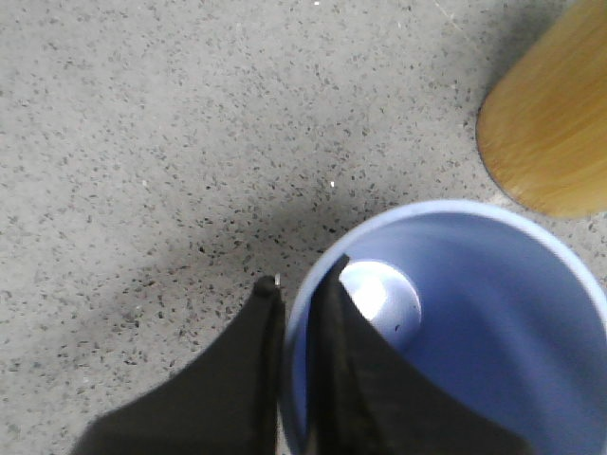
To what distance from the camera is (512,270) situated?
0.132m

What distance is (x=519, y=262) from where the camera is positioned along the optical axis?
12.8cm

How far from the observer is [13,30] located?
235mm

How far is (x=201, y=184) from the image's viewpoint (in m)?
0.221

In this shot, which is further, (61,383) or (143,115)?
(143,115)

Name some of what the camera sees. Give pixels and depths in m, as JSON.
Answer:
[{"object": "cup", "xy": [473, 323], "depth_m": 0.155}]

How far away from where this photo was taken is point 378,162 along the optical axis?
0.227m

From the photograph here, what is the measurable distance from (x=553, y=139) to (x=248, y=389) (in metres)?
0.158

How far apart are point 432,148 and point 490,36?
0.072 m

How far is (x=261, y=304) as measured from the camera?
0.343ft

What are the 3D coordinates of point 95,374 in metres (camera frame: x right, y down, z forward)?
(-0.089, 0.072, 0.200)

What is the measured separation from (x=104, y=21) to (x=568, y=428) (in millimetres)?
256

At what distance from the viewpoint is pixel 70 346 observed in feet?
0.663

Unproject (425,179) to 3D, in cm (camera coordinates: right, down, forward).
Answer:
(5.9, -1.3, 22.6)

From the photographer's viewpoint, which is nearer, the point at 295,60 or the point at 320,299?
the point at 320,299

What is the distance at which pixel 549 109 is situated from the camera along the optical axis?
0.174 m

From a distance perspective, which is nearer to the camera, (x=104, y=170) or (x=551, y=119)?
(x=551, y=119)

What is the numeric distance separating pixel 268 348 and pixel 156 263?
0.440 ft
